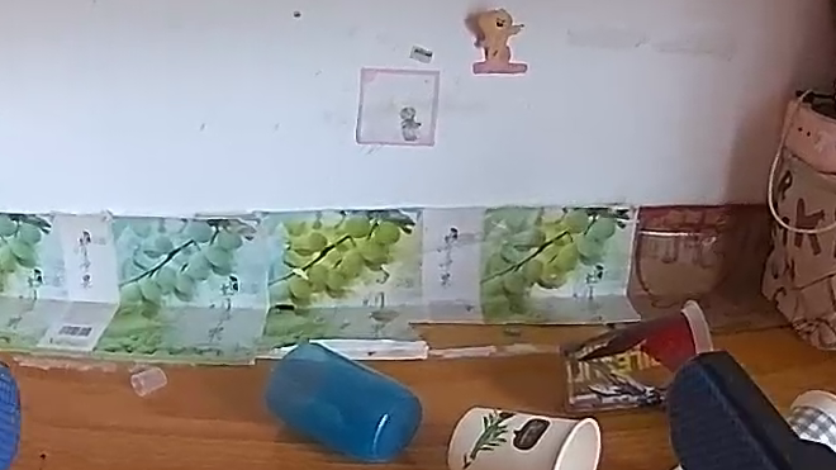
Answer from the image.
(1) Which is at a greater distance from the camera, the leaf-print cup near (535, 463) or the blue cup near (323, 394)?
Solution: the blue cup
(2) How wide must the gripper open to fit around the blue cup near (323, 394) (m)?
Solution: 0.066 m
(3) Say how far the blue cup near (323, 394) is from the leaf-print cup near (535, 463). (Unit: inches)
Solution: 6.4 in
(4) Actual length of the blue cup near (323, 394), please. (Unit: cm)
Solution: 11.4 cm
